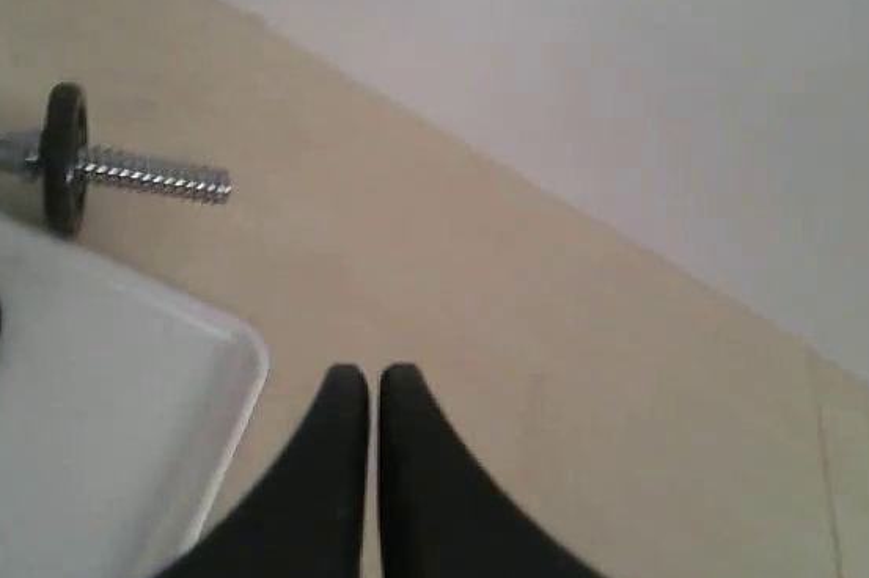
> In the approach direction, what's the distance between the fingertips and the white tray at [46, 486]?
20.7 cm.
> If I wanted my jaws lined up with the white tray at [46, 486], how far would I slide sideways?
Best guess: 16.1 cm left.
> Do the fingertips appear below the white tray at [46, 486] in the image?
No.
